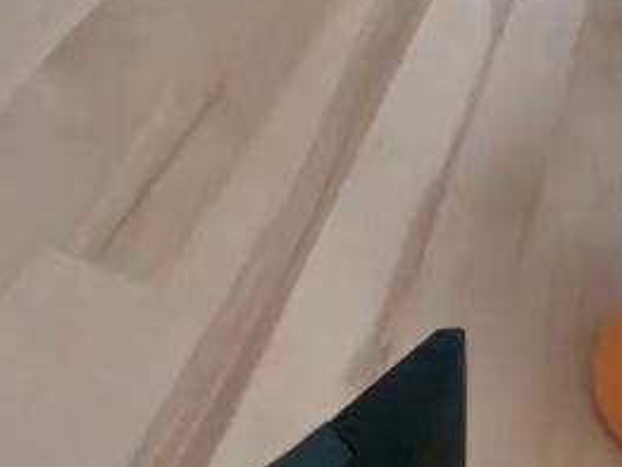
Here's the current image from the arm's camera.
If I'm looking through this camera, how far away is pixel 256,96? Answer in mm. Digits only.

375

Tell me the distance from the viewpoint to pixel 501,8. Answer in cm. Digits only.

45.4

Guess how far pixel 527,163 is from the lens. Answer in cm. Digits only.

39.3

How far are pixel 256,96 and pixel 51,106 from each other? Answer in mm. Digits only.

86

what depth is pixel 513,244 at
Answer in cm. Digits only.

36.4

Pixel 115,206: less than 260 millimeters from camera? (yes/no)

No

